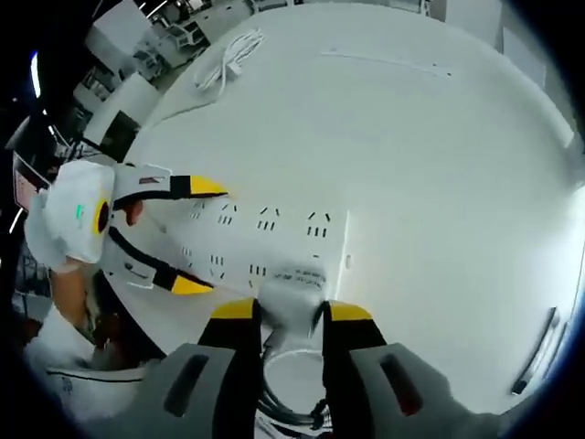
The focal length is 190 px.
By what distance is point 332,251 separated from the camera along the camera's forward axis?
147 millimetres

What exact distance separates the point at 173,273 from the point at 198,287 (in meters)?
0.033

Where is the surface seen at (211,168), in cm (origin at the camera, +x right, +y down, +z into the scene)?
(-11.0, -6.8, 24.0)

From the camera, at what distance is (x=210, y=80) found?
0.278 m

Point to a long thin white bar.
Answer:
[384, 62]

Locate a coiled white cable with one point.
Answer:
(228,69)

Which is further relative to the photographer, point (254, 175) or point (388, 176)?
point (254, 175)

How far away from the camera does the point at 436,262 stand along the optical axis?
0.475 feet

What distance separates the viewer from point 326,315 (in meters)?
0.090

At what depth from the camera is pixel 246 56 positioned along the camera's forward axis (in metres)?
0.311

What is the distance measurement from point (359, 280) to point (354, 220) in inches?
2.20

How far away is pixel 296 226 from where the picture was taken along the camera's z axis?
0.162 m

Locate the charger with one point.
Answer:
(291, 291)

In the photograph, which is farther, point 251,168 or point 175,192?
point 251,168

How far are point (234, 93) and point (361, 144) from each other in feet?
0.791

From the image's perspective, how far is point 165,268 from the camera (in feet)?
0.498

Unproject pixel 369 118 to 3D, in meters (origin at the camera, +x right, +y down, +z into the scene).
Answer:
(0.094, -0.122, 0.200)

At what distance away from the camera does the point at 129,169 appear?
0.136m

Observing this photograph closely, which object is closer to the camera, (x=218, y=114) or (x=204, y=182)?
(x=204, y=182)

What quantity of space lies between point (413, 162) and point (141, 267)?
0.294m
